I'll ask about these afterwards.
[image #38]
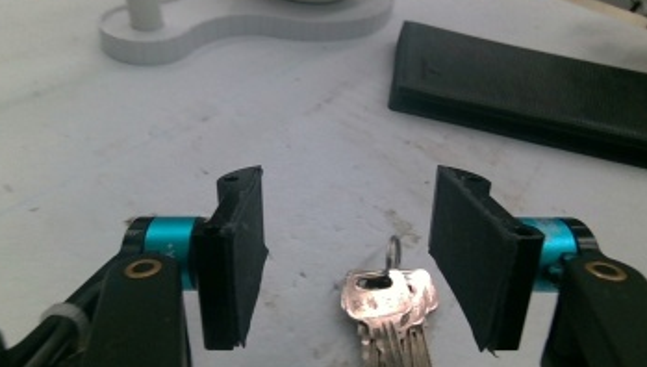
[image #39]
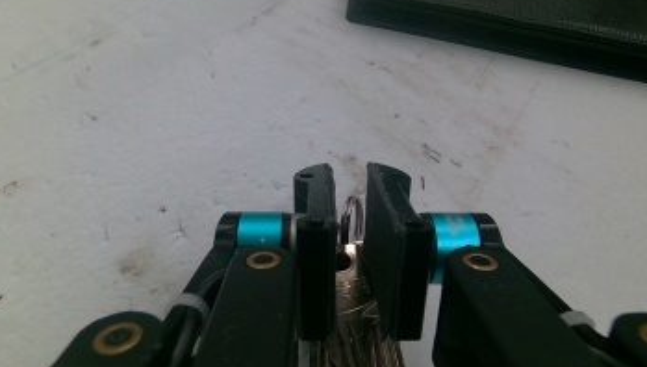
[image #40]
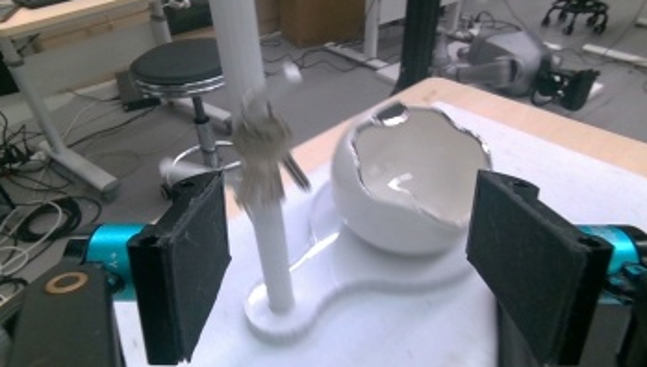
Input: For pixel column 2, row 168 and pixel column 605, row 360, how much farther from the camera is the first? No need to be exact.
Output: 127 cm.
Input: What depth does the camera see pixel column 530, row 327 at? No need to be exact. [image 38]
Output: 16 cm.
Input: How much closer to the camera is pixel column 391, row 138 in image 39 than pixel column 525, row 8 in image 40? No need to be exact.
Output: 283 cm.
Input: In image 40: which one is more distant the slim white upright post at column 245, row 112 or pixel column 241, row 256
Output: Pixel column 241, row 256.
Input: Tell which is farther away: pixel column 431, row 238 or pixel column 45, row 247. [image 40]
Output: Pixel column 45, row 247.
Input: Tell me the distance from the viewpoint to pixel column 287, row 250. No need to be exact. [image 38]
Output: 17 cm.
